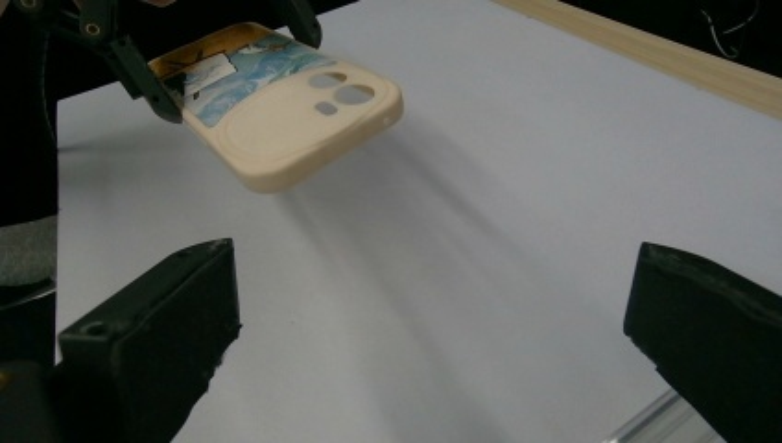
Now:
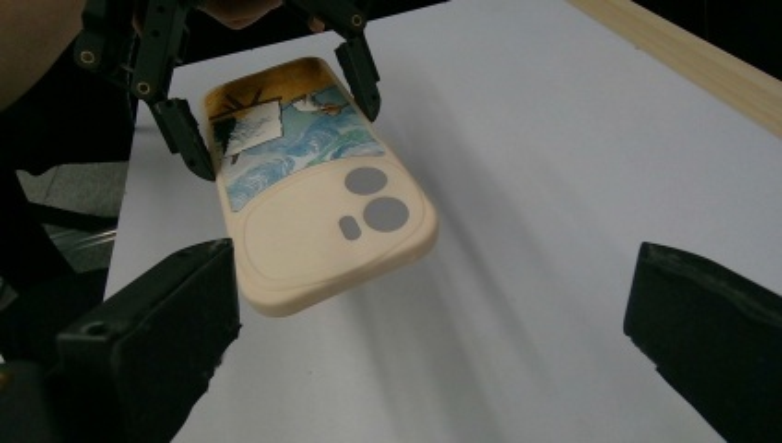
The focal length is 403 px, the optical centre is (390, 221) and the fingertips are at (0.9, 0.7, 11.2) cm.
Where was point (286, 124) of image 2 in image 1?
[238, 63]
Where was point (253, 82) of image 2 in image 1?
[192, 47]
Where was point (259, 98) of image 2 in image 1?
[202, 55]
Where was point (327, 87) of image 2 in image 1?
[266, 36]
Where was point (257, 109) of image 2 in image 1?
[204, 62]
